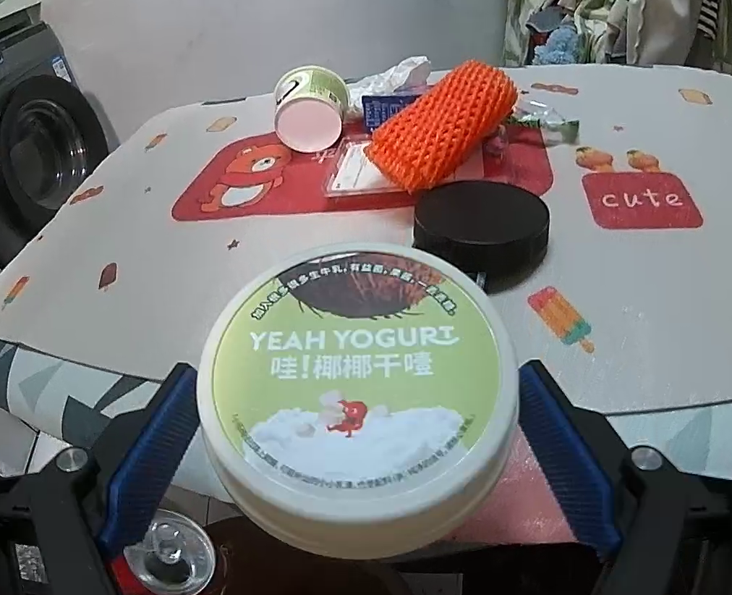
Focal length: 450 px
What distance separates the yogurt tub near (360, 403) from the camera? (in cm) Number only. 9.9
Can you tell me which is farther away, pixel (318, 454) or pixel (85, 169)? pixel (85, 169)
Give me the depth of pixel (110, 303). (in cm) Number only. 34.9
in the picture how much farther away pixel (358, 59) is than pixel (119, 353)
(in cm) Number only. 85.5
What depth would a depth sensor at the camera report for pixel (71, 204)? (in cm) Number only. 52.4
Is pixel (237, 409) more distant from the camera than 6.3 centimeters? Yes.
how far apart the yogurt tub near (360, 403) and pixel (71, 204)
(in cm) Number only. 61.5
